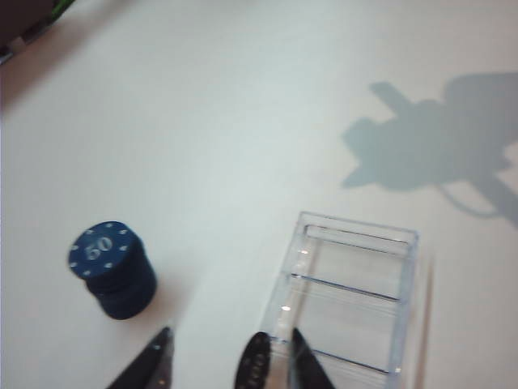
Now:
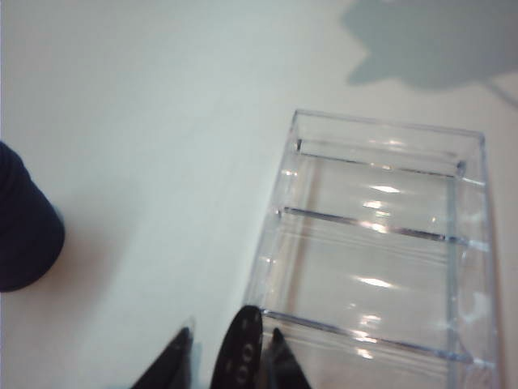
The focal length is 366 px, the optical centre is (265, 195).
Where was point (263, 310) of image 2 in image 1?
[275, 339]
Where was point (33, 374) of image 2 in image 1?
hidden
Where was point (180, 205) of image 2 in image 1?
[227, 268]
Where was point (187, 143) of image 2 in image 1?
[233, 227]
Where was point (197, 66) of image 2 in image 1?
[242, 172]
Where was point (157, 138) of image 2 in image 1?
[215, 223]
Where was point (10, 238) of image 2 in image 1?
[134, 286]
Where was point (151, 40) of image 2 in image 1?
[214, 153]
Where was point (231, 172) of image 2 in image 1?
[260, 247]
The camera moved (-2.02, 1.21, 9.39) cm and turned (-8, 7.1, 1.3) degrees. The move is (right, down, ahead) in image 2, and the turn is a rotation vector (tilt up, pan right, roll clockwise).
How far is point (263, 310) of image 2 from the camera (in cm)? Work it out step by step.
Same point in image 1: (275, 339)
Lens distortion: small
Corrected for the turn = (275, 339) rotated by (8, -7.1, -1.3) degrees = (233, 283)
Parallax in x = 233 − 263 = -30 px
Pixels from centre = 233 − 265 = -32 px
Depth = (focal length × move right − pixels from centre × move ahead) / parallax = (366 × (-2.02) − (-32) × 9.39) / (-30) = (-739.32 − (-300.48)) / (-30) = -438.84 / (-30) = 14.6 cm
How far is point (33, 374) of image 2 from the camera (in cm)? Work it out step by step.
Same point in image 1: hidden, so can't triangulate
Depth by eye ≈ 13.3 cm
